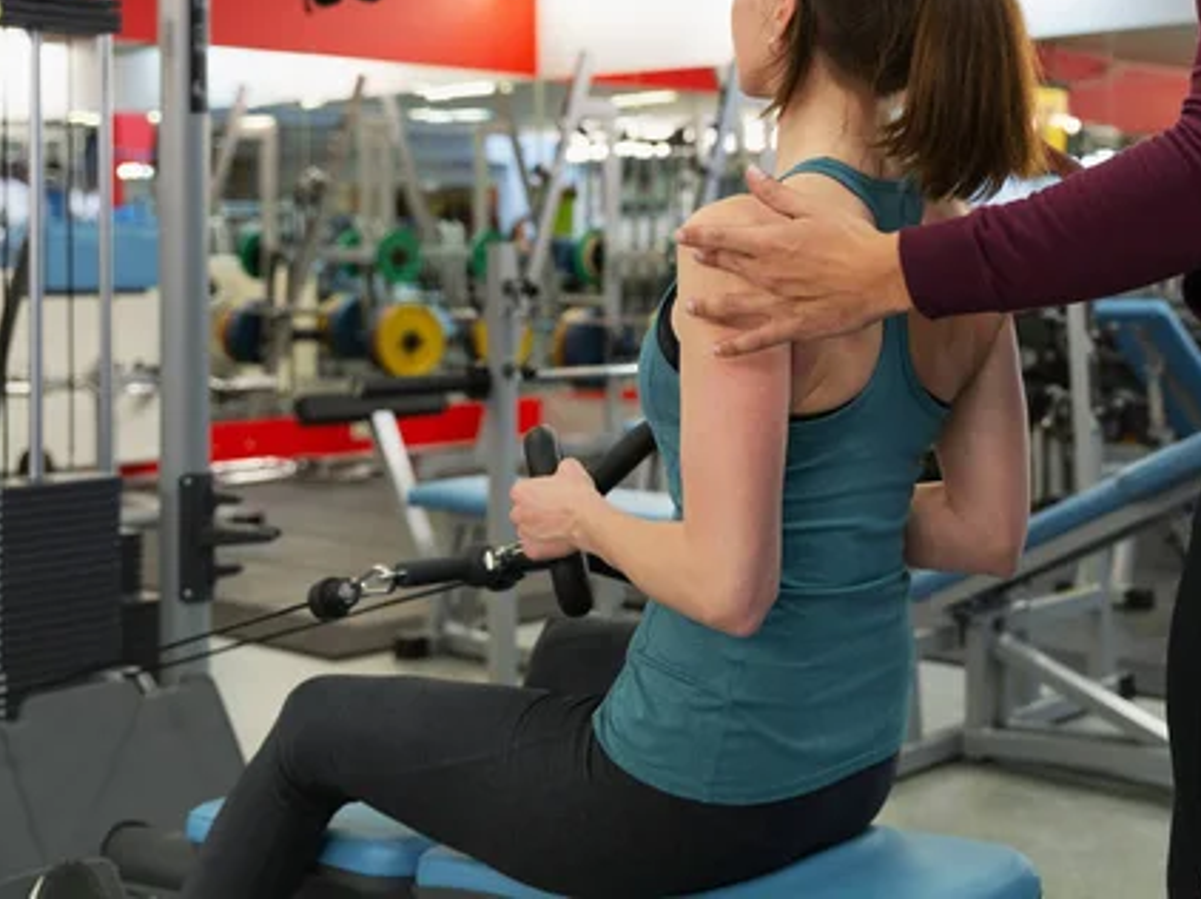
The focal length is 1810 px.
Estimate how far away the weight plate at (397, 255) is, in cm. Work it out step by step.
Edges: (399, 226), (399, 283)
Physical size: about 27.2 cm
Apparent size = 283 - 226 = 57 px
Depth = focal length * physical size / apparent size = 1810 * 27.2 / 57 = 863.7 cm
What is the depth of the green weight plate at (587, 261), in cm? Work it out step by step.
Edges: (588, 232), (588, 285)
Physical size: about 26.8 cm
Apparent size = 285 - 232 = 53 px
Depth = focal length * physical size / apparent size = 1810 * 26.8 / 53 = 915.2 cm
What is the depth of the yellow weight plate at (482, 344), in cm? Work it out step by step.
Edges: (467, 337), (533, 343)
Physical size: about 31.7 cm
Apparent size = sqrt((533 - 467)^2 + (343 - 337)^2) = 66 px
Depth = focal length * physical size / apparent size = 1810 * 31.7 / 66 = 869.3 cm
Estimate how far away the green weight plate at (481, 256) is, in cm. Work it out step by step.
Edges: (492, 229), (469, 275)
Physical size: about 23.6 cm
Apparent size = sqrt((492 - 469)^2 + (275 - 229)^2) = 51 px
Depth = focal length * physical size / apparent size = 1810 * 23.6 / 51 = 837.6 cm
